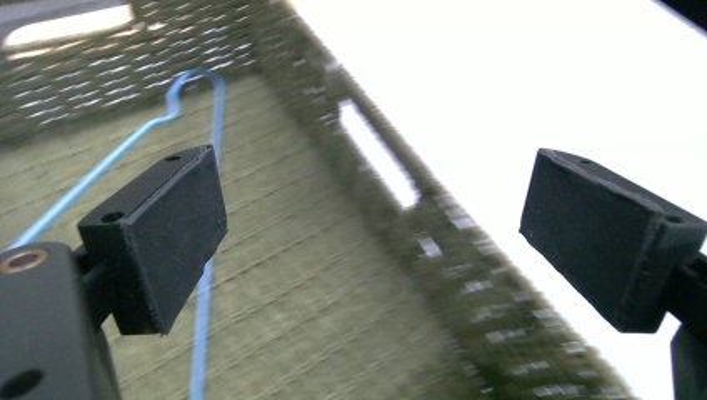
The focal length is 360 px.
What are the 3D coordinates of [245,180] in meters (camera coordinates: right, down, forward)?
(-0.085, -0.015, 0.284)

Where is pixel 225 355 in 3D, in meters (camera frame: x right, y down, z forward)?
(-0.078, 0.096, 0.221)

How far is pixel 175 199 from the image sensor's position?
0.077m

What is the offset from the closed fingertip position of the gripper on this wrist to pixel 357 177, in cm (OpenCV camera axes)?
(-0.2, -1.3, 17.3)

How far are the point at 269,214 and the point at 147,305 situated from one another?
0.675 ft

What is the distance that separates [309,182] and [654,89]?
440mm

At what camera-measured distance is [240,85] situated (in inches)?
13.01

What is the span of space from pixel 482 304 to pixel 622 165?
0.888ft

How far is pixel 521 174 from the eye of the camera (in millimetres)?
335

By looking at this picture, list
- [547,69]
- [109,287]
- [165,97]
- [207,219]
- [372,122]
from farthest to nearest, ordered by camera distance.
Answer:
1. [547,69]
2. [165,97]
3. [372,122]
4. [207,219]
5. [109,287]

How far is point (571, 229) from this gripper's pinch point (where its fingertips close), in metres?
0.053

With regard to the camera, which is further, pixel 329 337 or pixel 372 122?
pixel 329 337

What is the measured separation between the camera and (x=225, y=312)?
234 millimetres

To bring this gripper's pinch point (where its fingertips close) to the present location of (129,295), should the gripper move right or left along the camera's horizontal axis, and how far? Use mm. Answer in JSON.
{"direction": "left", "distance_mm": 48}

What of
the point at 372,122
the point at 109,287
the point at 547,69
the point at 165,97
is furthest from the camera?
the point at 547,69

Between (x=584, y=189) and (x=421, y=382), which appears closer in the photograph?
(x=584, y=189)

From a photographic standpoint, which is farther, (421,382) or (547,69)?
(547,69)

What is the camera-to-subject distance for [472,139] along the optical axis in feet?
1.138

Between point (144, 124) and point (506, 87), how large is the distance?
0.356 meters

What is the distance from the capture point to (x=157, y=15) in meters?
0.272

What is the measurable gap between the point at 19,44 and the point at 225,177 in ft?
0.523

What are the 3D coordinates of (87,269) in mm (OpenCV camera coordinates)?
(-50, 13, 67)

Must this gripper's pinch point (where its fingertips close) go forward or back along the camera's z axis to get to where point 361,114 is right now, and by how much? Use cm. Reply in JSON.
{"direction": "forward", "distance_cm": 11.3}

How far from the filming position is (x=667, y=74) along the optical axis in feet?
1.487

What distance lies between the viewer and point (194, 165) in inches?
3.31

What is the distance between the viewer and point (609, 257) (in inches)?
2.87

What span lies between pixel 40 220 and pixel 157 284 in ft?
0.808
